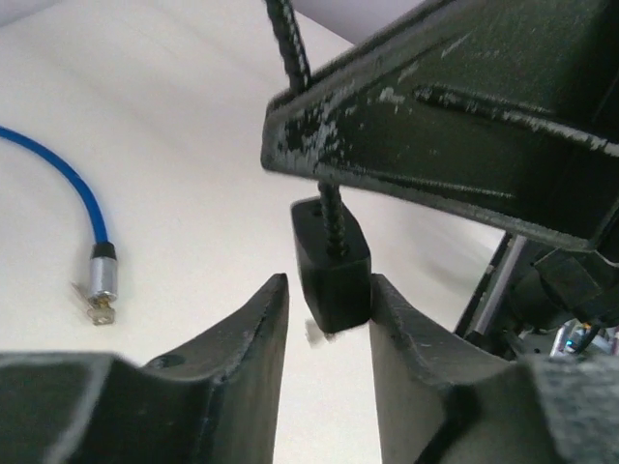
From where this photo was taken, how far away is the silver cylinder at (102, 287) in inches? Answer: 15.0 inches
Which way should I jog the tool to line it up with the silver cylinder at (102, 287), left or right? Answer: left
